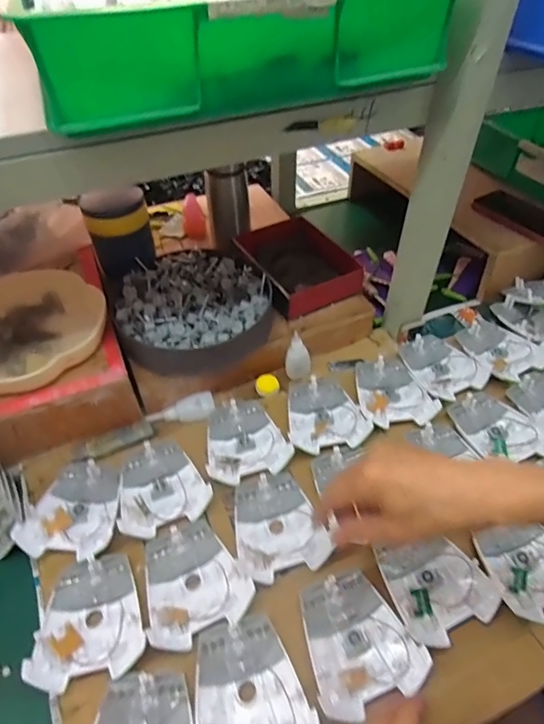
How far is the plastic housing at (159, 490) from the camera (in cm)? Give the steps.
Endpoints: (147, 442), (147, 540)
Physical span ≈ 11.4 cm
Span in pixels = 540 − 442 = 98 px
Focal length ≈ 460 px
Distance from the camera = focal length × physical span / span in pixels = 460 × 11.4 / 98 = 53.5 cm
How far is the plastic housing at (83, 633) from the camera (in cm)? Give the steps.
Endpoints: (112, 553), (112, 679)
Physical span ≈ 12.1 cm
Span in pixels = 679 − 553 = 126 px
Distance from the camera = focal length × physical span / span in pixels = 460 × 12.1 / 126 = 44.2 cm
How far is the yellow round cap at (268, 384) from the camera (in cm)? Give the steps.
Endpoints: (254, 385), (280, 385)
Physical span ≈ 3.5 cm
Span in pixels = 280 − 254 = 26 px
Distance from the camera = focal length × physical span / span in pixels = 460 × 3.5 / 26 = 61.9 cm
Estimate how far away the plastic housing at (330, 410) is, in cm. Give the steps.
Endpoints: (288, 423), (373, 424)
Physical span ≈ 10.9 cm
Span in pixels = √((373 − 288)² + (424 − 423)²) = 85 px
Distance from the camera = focal length × physical span / span in pixels = 460 × 10.9 / 85 = 59.0 cm
